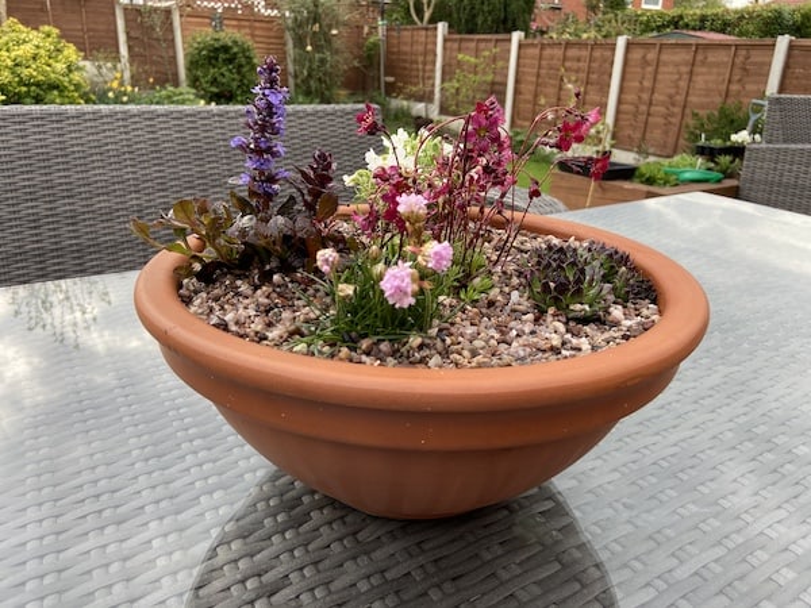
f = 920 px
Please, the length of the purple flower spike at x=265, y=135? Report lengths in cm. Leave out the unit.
12.3
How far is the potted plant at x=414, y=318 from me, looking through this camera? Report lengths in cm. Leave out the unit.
65.2
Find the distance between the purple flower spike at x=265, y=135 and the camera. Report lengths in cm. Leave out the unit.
73.1
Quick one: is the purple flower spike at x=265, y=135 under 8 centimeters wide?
yes
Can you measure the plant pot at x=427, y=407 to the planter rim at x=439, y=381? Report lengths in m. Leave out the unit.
0.017
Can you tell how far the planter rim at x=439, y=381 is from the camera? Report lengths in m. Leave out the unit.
0.541
